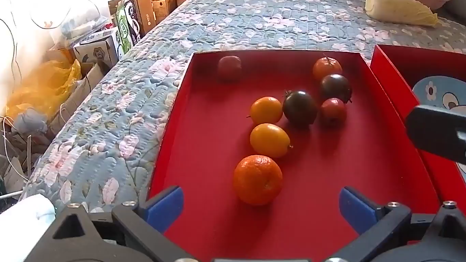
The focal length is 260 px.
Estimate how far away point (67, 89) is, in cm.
79.3
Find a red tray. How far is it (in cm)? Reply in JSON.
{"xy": [201, 106], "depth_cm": 30.1}
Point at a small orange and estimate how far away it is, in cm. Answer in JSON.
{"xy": [258, 181], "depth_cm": 19.9}
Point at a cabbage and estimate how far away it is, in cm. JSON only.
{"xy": [400, 8], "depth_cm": 49.4}
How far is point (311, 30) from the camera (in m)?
0.47
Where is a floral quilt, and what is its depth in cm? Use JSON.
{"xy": [262, 14], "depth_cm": 52.1}
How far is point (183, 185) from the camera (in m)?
0.22
